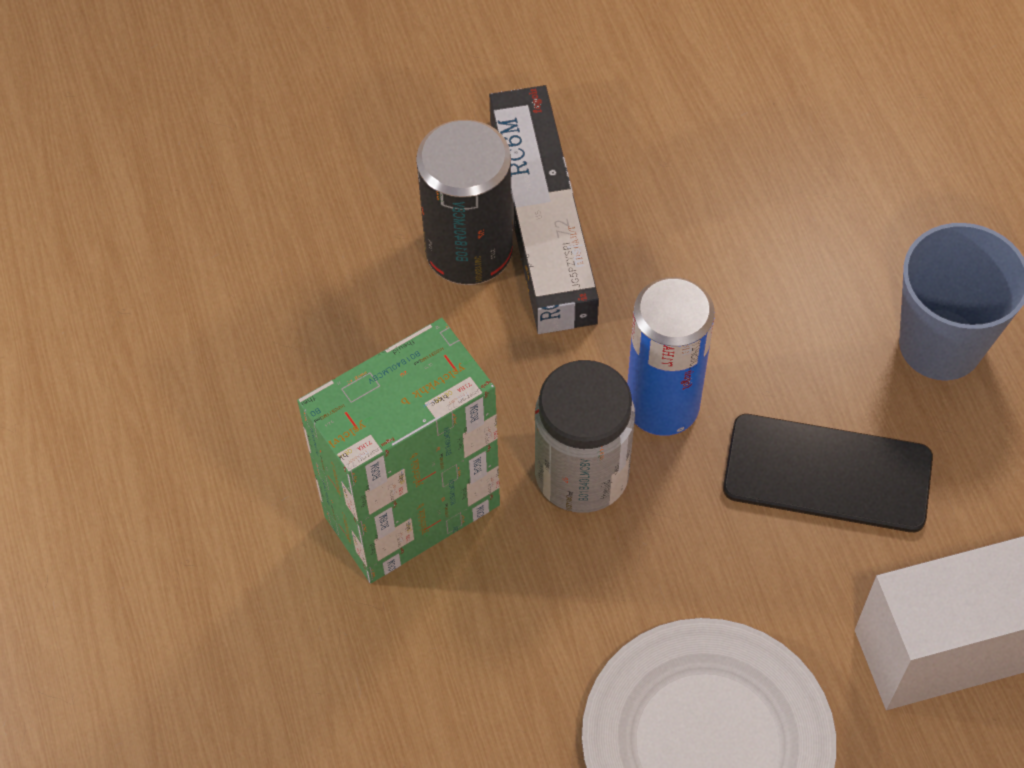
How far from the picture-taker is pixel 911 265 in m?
1.28

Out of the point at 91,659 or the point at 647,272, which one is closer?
the point at 91,659

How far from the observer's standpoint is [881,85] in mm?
1461

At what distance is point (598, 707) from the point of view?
1196 mm

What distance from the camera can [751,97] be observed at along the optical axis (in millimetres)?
1457

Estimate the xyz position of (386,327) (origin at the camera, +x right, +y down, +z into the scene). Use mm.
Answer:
(-93, -42, 1356)

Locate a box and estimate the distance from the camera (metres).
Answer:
[404,448], 1.127 metres

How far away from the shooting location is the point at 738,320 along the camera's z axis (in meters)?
1.35

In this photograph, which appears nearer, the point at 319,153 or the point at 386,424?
the point at 386,424

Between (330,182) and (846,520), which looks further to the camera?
(330,182)

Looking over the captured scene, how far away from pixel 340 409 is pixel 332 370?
0.21 metres

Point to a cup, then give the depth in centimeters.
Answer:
(957, 291), 133.4 centimeters

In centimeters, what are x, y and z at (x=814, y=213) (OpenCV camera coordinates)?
(23.1, -13.0, 140.1)

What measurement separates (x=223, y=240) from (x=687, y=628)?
0.47 m

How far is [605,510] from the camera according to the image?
1280mm

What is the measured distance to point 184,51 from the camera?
1487mm

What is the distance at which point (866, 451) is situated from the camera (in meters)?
1.29

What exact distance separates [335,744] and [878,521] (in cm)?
39.9

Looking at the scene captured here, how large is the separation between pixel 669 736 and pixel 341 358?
0.37 m
